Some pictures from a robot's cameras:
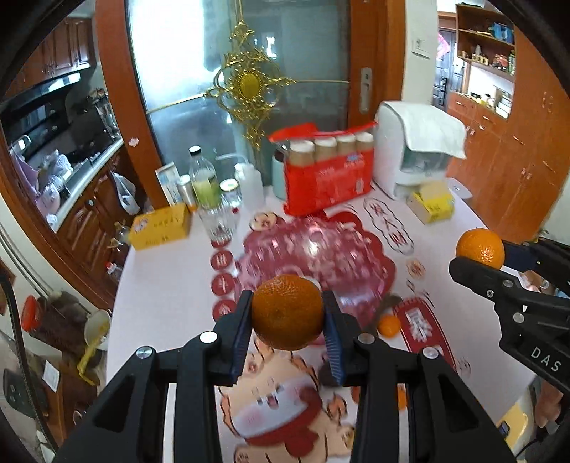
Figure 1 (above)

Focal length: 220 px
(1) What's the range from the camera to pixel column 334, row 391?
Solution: 29.9cm
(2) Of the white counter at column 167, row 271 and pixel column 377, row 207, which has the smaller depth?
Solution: the white counter at column 167, row 271
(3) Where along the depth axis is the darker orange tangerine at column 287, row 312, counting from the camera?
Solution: 9.8cm
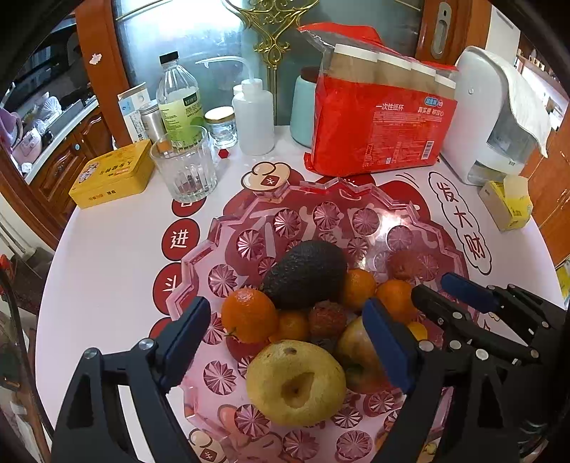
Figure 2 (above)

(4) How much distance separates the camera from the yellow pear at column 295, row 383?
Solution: 12.1cm
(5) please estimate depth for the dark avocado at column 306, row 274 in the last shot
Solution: 17.3cm
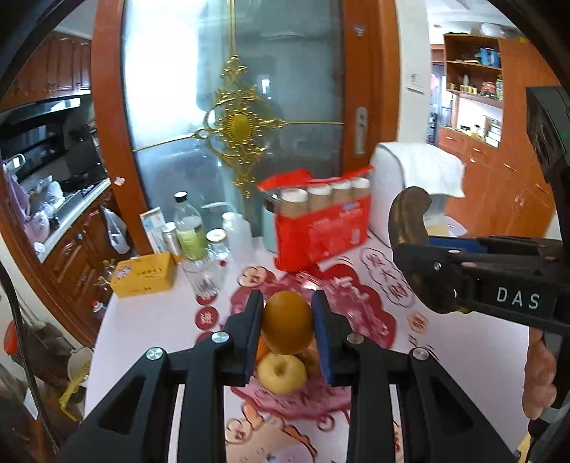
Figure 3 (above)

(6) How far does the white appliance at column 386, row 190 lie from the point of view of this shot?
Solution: 52.5cm
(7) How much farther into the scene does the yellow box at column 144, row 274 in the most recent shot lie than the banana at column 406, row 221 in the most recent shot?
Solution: 32.7cm
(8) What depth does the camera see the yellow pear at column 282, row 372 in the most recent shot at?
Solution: 27.8cm
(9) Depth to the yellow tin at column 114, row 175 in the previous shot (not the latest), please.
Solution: 27.0cm
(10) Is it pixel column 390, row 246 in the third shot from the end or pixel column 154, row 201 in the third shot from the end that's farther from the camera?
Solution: pixel column 154, row 201 in the third shot from the end
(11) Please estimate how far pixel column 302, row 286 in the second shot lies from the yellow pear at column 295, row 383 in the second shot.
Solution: 7.6cm
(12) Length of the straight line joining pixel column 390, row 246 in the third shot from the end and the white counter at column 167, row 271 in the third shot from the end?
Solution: 55.5cm
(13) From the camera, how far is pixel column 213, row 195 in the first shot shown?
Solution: 56.9cm
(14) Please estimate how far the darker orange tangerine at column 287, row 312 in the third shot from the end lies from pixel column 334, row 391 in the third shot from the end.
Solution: 30.9cm
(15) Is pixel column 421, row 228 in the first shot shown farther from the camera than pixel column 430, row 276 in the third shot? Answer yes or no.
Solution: yes
